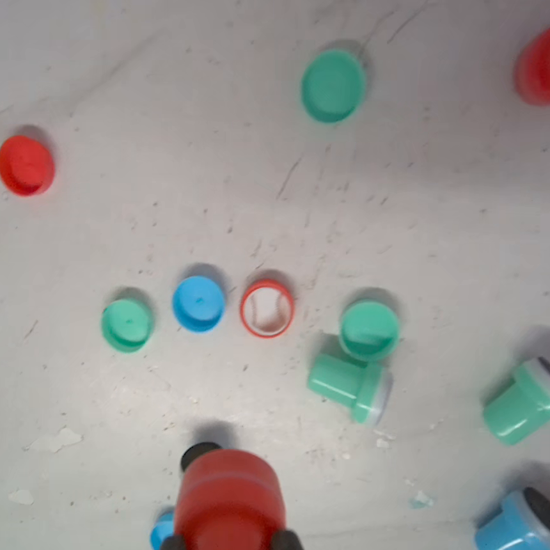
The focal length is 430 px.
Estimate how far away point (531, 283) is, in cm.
18.9
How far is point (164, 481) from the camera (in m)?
0.246
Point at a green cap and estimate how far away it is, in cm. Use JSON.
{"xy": [542, 396], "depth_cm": 18.0}
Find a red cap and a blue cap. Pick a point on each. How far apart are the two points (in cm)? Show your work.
Red cap: at (26, 162), depth ≈ 21.4 cm
Blue cap: at (197, 295), depth ≈ 21.4 cm
Offset in the image plane ≈ 10.5 cm
Depth offset = 21.4 - 21.4 = 0.0 cm
Straight-line distance = sqrt(offset in the image plane^2 + depth offset^2) = sqrt(10.5^2 + 0.0^2) = 10.5 cm
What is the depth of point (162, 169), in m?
0.204
